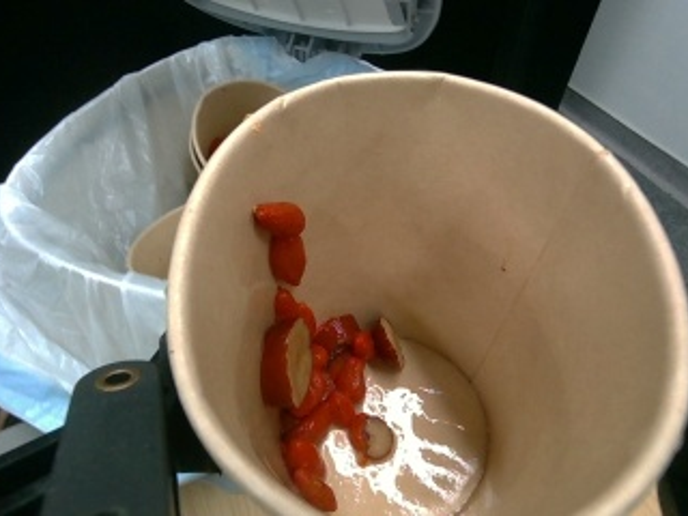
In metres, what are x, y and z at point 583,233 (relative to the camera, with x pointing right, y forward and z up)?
(0.045, 0.086, 0.005)

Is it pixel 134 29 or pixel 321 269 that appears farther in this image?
pixel 134 29

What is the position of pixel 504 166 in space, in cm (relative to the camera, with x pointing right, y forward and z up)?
(3.3, 9.6, 1.9)

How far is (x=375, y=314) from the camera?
0.165 metres

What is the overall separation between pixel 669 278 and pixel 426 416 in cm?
9.1

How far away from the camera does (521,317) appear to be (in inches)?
4.62

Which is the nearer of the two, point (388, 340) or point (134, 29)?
point (388, 340)

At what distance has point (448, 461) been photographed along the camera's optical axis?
0.132 meters

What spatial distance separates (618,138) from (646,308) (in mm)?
1791

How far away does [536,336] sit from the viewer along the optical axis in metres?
0.109

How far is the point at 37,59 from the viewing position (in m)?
1.053

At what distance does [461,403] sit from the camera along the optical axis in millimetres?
151

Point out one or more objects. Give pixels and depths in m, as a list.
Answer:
- little pale liquid [426,435]: 0.138 m

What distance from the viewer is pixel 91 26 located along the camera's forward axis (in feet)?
3.374

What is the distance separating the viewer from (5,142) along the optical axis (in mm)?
1185

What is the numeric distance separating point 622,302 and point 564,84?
1.580m

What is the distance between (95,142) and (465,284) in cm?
24.3

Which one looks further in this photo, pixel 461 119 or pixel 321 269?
pixel 321 269
